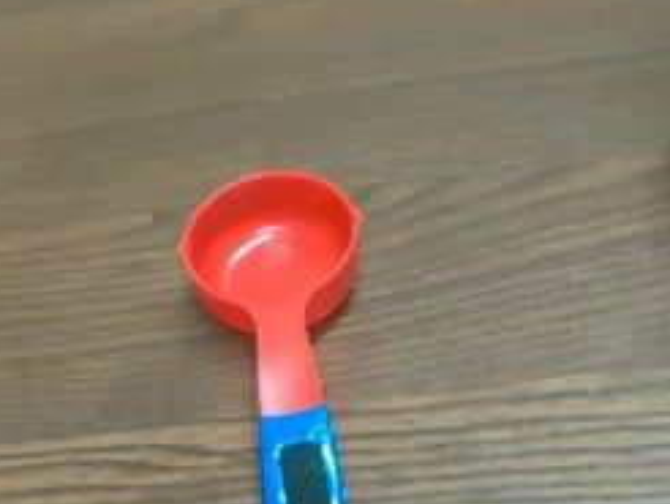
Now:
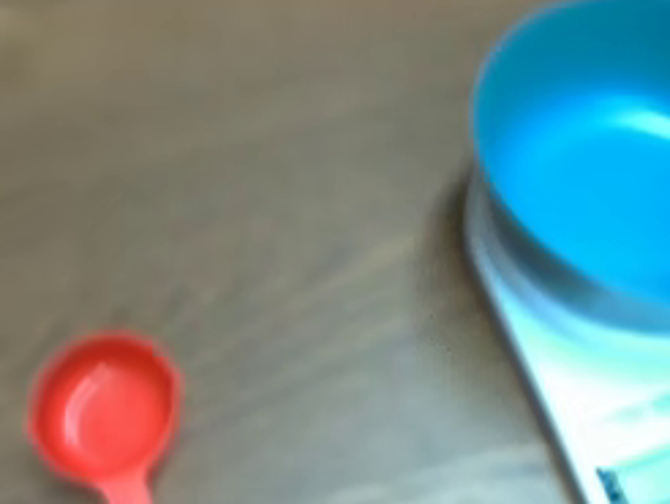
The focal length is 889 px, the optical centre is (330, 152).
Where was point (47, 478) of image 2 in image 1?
[193, 328]
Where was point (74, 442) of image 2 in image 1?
[231, 270]
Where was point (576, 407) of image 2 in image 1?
out of view
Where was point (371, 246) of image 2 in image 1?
[601, 162]
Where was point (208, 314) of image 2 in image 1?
[401, 206]
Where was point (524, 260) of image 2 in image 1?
out of view
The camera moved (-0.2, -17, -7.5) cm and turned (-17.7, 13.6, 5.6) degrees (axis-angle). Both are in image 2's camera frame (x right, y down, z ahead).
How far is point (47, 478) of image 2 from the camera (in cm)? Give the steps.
Same point in image 1: (193, 328)
Lens distortion: small
With the camera's turn undone = (193, 328) rotated by (17.7, -13.6, -5.6) degrees = (-27, 76)
Shift in y = 76 - 478 = -402 px
Pixels from centre = 76 - 152 = -76 px
Depth = (focal length × move down - pixels from centre × move ahead) / shift = (889 × (-17) - (-76) × (-7.5)) / (-402) = (-15113 - 570) / (-402) = -15683 / (-402) = 39.0 cm
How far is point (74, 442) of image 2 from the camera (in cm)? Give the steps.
Same point in image 1: (231, 270)
Lens distortion: small
With the camera's turn undone = (231, 270) rotated by (17.7, -13.6, -5.6) degrees = (4, 12)
Shift in y = 12 - 442 = -430 px
Pixels from centre = 12 - 152 = -140 px
Depth = (focal length × move down - pixels from centre × move ahead) / shift = (889 × (-17) - (-140) × (-7.5)) / (-430) = (-15113 - 1050) / (-430) = -16163 / (-430) = 37.6 cm
